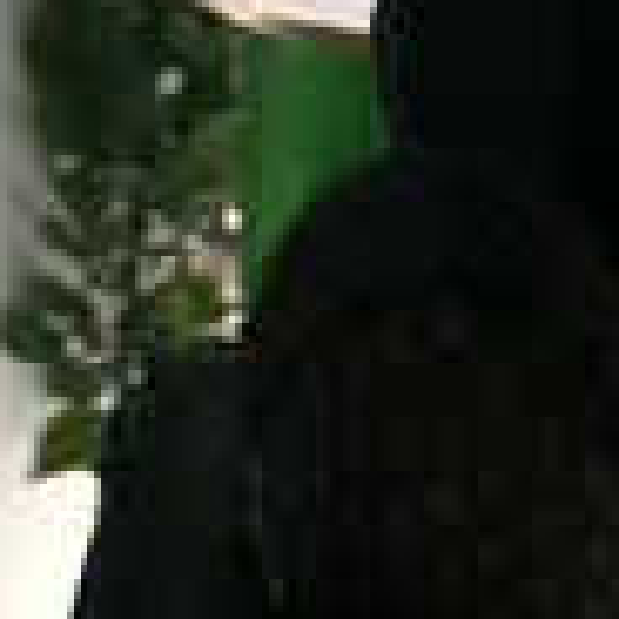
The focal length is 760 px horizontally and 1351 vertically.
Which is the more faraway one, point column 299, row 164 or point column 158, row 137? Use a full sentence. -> In this photo, of point column 299, row 164 and point column 158, row 137, the more distant one is point column 158, row 137.
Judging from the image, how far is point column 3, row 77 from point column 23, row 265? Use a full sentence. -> The distance of point column 3, row 77 from point column 23, row 265 is about 1.2 feet.
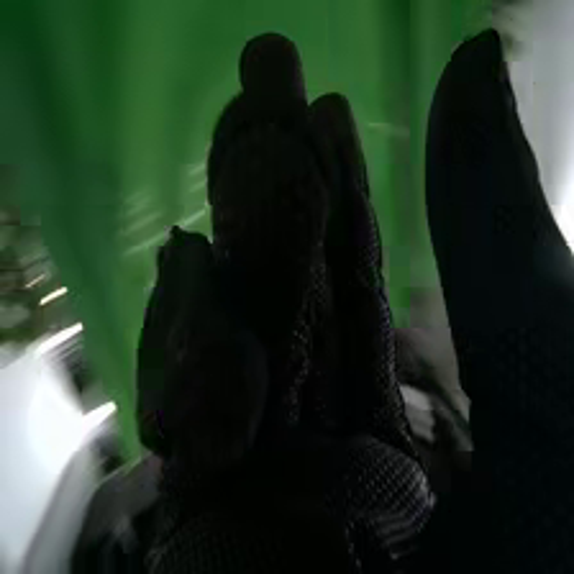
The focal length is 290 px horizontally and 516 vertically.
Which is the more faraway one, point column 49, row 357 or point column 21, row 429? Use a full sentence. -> In this photo, of point column 49, row 357 and point column 21, row 429, the more distant one is point column 49, row 357.
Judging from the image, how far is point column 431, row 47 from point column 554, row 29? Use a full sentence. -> The distance of point column 431, row 47 from point column 554, row 29 is about 5.7 feet.
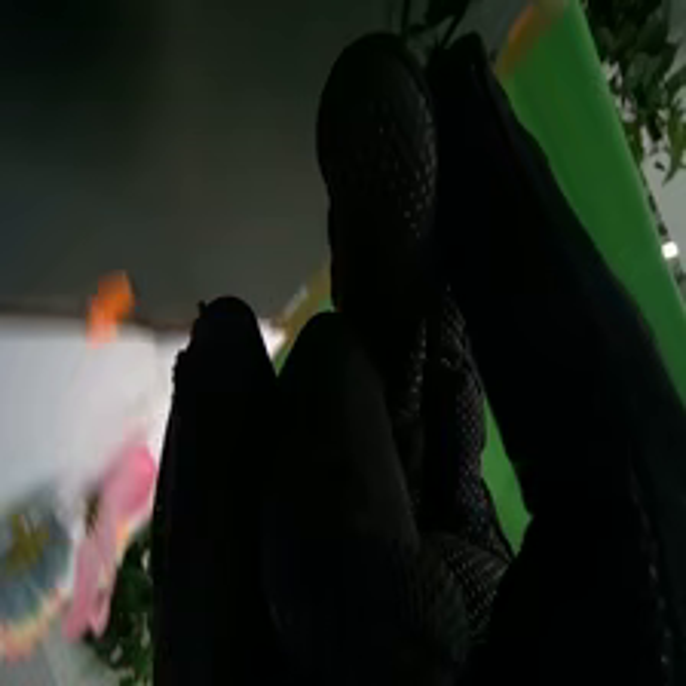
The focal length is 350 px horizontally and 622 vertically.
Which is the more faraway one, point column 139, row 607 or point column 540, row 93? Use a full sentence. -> In this photo, of point column 139, row 607 and point column 540, row 93, the more distant one is point column 139, row 607.
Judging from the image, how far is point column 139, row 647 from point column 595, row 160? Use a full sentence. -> The distance of point column 139, row 647 from point column 595, row 160 is about 10.6 feet.
